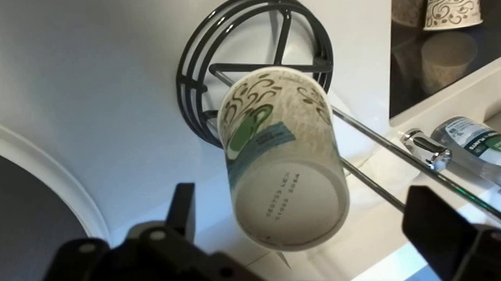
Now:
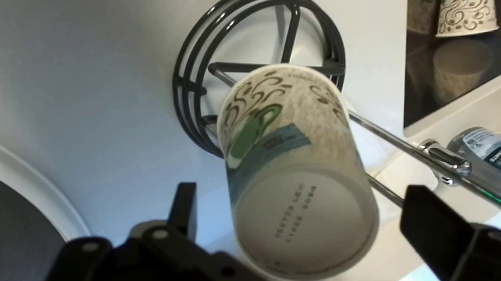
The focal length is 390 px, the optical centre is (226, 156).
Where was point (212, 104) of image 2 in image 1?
[212, 100]
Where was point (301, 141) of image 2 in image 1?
[287, 137]
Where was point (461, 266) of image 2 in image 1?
on the gripper
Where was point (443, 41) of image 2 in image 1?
[430, 33]
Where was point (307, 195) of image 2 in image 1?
[292, 181]
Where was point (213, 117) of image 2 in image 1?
[214, 112]
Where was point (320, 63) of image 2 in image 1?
[310, 61]
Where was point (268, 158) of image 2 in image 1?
[261, 152]
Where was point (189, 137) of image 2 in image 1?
[191, 129]
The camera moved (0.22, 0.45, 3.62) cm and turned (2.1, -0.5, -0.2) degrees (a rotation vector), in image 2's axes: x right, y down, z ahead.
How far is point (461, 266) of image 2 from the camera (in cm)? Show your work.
In image 1: it moves with the camera, so can't triangulate
Depth by eye ≈ 9.4 cm
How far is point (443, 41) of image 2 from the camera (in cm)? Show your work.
In image 1: (430, 33)
Lens distortion: small
Corrected for the turn = (430, 33) rotated by (-2.1, 0.5, 0.2) degrees = (433, 49)
Shift in x = 433 − 443 = -10 px
Pixels from centre = 433 − 226 = 207 px
Depth = (focal length × move right − pixels from centre × move ahead) / shift = (390 × 0.22 − 207 × 3.62) / (-10) = (85.8 − 749.34) / (-10) = -663.54 / (-10) = 66.4 cm
